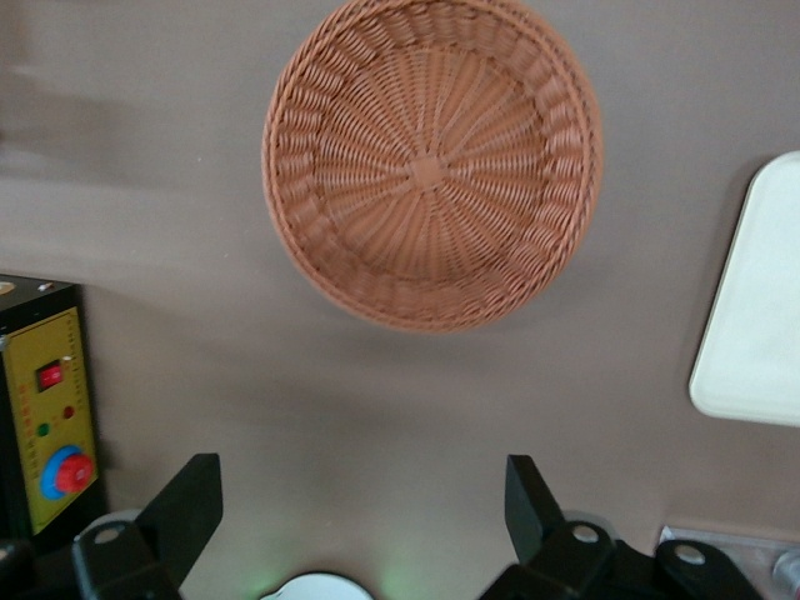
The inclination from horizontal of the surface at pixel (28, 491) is 87°.
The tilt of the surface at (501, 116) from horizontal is 4°.
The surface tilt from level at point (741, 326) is 0°.
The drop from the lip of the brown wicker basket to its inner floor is 1.8 inches.
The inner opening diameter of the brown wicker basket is 10.8 inches.
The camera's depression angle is 72°.
